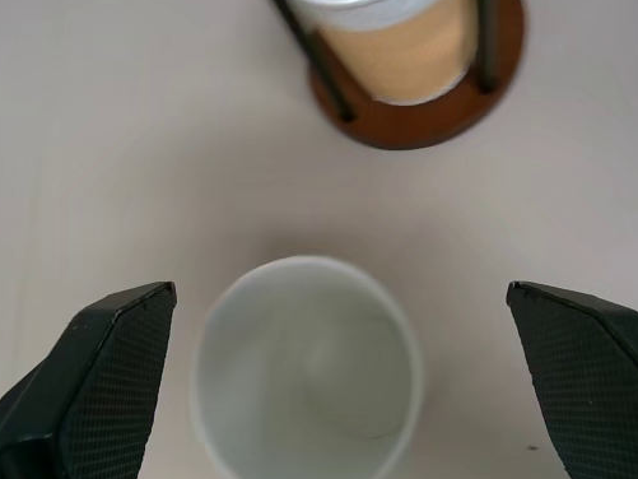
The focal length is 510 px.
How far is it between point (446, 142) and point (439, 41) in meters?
0.056

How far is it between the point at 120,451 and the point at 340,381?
0.146 meters

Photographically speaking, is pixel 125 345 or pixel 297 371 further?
pixel 297 371

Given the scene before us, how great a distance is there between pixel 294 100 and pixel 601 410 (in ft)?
0.735

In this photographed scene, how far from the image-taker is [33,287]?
31.2 centimetres

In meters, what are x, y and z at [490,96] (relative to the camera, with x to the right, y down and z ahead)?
(0.076, -0.063, 0.230)

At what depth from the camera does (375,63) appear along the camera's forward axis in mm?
201

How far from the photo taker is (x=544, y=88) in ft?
0.760

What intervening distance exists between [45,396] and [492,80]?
0.216m

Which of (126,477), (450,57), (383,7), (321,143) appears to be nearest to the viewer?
(126,477)

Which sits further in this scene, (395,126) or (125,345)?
(395,126)

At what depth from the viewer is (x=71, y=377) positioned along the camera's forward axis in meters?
0.061

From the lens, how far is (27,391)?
6.0 centimetres

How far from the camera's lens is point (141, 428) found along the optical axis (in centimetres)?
8.0

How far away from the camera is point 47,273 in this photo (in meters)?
0.310

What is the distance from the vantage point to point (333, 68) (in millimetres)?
256

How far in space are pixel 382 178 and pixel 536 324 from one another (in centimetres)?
15.7

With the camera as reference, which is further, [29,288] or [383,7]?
[29,288]

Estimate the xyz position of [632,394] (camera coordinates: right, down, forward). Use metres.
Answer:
(0.042, 0.021, 0.069)

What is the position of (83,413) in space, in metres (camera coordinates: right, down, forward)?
(-0.030, 0.022, 0.060)

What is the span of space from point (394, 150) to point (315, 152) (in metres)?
0.040

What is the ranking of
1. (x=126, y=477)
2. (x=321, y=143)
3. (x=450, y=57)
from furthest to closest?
(x=321, y=143) > (x=450, y=57) > (x=126, y=477)

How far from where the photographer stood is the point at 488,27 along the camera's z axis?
0.656ft
